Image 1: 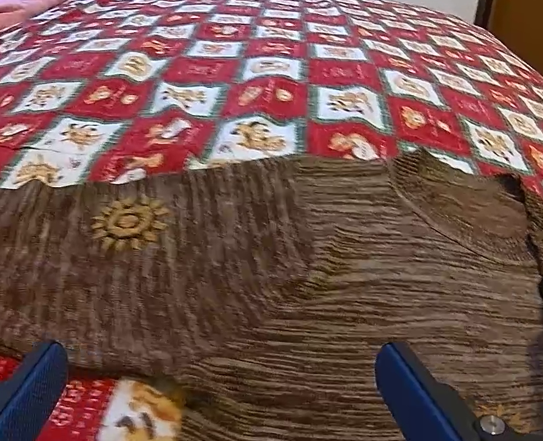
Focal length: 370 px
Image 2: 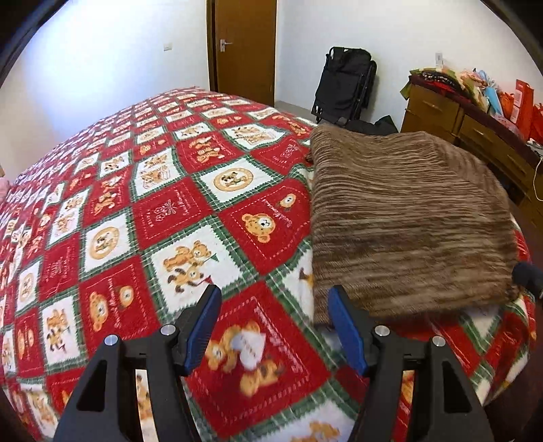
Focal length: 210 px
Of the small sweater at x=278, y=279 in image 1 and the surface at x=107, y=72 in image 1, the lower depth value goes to the small sweater at x=278, y=279 in image 1.
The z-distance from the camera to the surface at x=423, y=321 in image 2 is 4.0 inches.
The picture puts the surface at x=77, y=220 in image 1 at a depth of 9.1 inches.
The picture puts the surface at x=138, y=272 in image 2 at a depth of 6.4 inches.
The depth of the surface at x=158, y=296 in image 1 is 7.7 inches.
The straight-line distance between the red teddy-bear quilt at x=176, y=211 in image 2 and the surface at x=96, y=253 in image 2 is 4.6 inches.
